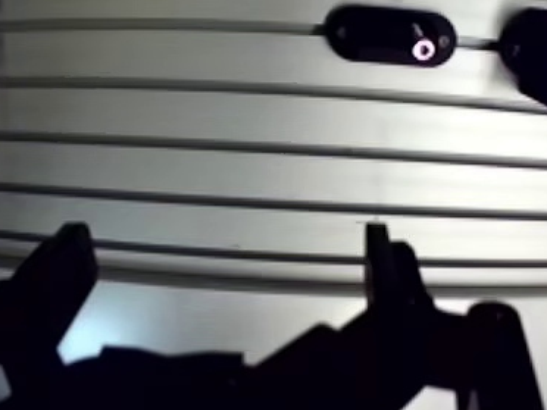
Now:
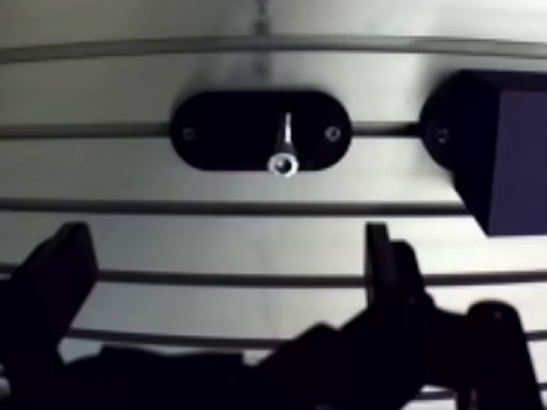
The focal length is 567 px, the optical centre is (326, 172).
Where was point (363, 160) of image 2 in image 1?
[460, 65]
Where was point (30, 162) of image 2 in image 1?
[199, 49]
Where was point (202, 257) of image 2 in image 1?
[333, 132]
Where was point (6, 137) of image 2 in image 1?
[178, 28]
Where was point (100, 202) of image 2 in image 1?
[254, 85]
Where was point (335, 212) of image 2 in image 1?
[438, 102]
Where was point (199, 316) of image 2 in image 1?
[322, 183]
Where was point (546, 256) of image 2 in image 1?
out of view
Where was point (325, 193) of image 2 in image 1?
[431, 86]
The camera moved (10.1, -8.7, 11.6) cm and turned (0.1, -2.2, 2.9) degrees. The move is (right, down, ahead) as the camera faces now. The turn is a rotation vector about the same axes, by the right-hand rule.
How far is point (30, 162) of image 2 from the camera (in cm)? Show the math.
In image 1: (199, 49)
Lens distortion: too large to triangulate
Estimated depth ≈ 33.0 cm
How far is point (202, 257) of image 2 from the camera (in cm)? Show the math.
In image 1: (333, 132)
Lens distortion: small
Corrected for the turn = (333, 132) rotated by (-0.1, 2.2, -2.9) degrees = (353, 132)
Disparity in x = 353 − 202 = 151 px
Pixels from centre = 353 − 326 = 27 px
Depth = (focal length × move right − pixels from centre × move ahead) / disparity = (567 × 10.1 − 27 × 11.6) / 151 = (5726.7 − 313.2) / 151 = 5413.5 / 151 = 35.9 cm
